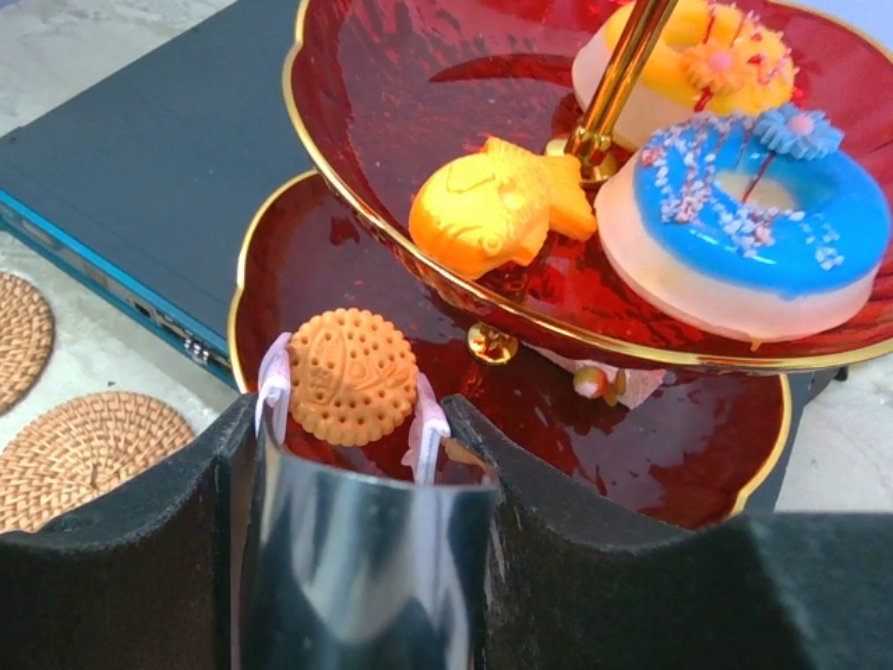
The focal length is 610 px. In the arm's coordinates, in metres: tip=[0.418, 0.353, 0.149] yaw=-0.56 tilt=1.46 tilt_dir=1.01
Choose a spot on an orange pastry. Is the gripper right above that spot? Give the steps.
Orange pastry: at (350, 355)
Spot straight below the gripper: (335, 554)
Offset right in the image ≈ 0.001 m
Offset up in the image ≈ 0.040 m
Image right, in the arm's axes = (cos(yaw), sin(yaw)) = (cos(-0.56), sin(-0.56)) = (0.847, -0.531)
Image up, in the arm's axes = (-sin(yaw), cos(yaw)) = (0.531, 0.847)
Move = offset right × image right + offset up × image up = 0.001 × (0.847, -0.531) + 0.040 × (0.531, 0.847) = (0.022, 0.033) m
New position = tip + move = (0.418, 0.353) + (0.022, 0.033) = (0.440, 0.386) m
Distance to move = √(0.022² + 0.033²) = 0.040 m
Lined up (within 0.02 m)? 0.040 ≥ 0.02, so no
